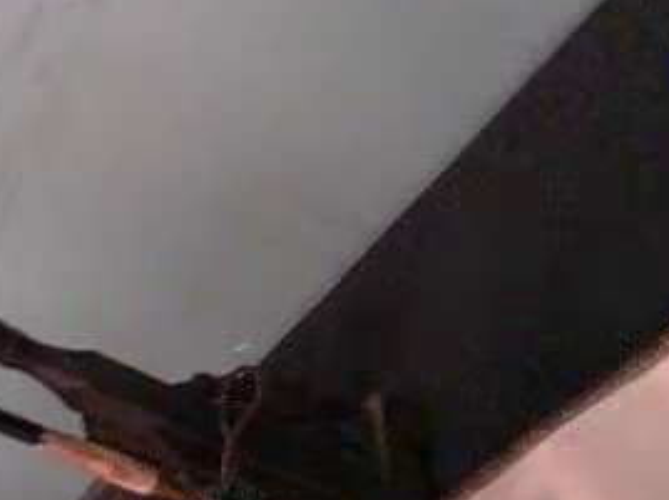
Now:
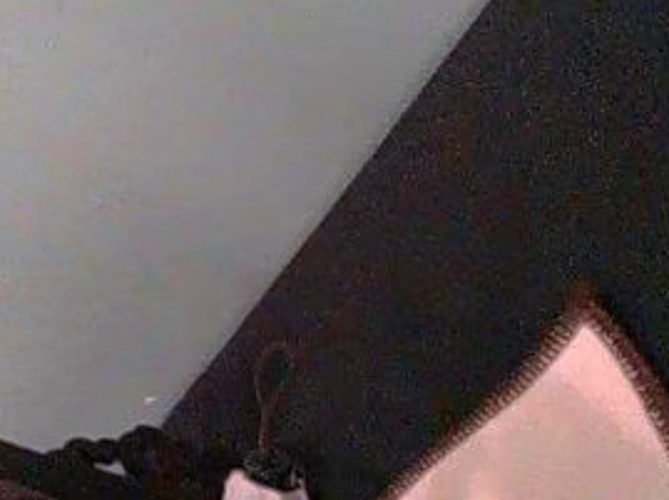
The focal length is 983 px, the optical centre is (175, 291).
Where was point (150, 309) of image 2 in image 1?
[254, 254]
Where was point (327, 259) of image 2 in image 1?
[445, 214]
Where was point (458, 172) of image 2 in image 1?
[601, 131]
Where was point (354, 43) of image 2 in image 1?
out of view
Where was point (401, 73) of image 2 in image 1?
[539, 27]
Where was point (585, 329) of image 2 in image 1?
out of view
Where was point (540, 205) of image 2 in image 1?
out of view
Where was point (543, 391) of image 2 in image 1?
out of view
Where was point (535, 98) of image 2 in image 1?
out of view
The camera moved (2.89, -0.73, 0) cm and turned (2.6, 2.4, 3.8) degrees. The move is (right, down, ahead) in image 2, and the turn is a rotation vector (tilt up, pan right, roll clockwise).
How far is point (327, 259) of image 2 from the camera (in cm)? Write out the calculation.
Same point in image 1: (445, 214)
Lens distortion: small
Without the rotation = (445, 214) rotated by (-2.6, -2.4, -3.8) degrees = (396, 243)
Shift in x = 396 - 327 = 69 px
Pixels from centre = 396 - 175 = 221 px
Depth = (focal length * move right - pixels from centre * move ahead) / shift = (983 * 2.89 - 221 * 0) / 69 = (2840.87 - 0) / 69 = 2840.87 / 69 = 41.2 cm
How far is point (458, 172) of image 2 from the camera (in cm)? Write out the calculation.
Same point in image 1: (601, 131)
Lens distortion: small
Without the rotation = (601, 131) rotated by (-2.6, -2.4, -3.8) degrees = (541, 153)
Shift in x = 541 - 458 = 83 px
Pixels from centre = 541 - 175 = 366 px
Depth = (focal length * move right - pixels from centre * move ahead) / shift = (983 * 2.89 - 366 * 0) / 83 = (2840.87 - 0) / 83 = 2840.87 / 83 = 34.2 cm
